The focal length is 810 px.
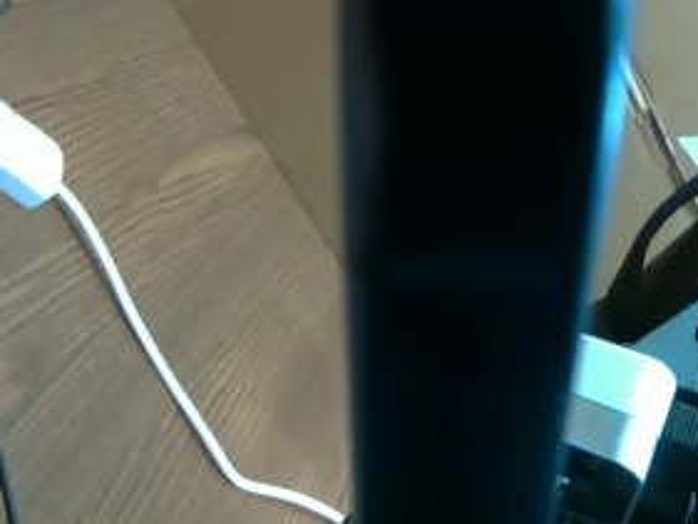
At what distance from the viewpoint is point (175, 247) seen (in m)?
0.806

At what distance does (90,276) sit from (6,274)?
8.3cm

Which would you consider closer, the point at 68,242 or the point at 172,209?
the point at 68,242

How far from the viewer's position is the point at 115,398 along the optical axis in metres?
0.657

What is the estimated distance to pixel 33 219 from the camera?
663mm

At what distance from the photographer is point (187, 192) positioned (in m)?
0.862

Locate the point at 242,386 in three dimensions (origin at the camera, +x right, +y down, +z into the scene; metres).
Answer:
(-0.104, 0.122, 0.799)

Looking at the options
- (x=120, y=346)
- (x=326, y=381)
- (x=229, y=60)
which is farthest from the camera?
(x=229, y=60)

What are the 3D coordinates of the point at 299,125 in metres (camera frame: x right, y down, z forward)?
(-0.061, -0.172, 1.024)

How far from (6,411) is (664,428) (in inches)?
20.19

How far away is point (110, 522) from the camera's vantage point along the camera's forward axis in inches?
23.68

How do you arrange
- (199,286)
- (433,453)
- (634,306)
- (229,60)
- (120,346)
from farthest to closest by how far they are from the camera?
(229,60)
(199,286)
(120,346)
(634,306)
(433,453)

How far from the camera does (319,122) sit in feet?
3.337

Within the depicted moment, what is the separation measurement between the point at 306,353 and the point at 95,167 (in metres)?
0.314

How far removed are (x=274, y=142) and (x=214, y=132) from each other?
0.104 metres

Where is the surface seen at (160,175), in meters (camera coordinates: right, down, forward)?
(-0.190, -0.088, 0.832)

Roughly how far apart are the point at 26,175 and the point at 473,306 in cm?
64.8

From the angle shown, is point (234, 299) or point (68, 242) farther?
point (234, 299)

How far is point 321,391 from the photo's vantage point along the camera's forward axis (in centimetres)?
91.6

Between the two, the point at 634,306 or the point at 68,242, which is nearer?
the point at 634,306

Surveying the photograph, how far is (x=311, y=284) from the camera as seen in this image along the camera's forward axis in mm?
1003

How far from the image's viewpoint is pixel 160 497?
0.650 meters

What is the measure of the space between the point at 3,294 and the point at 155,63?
39.6 centimetres
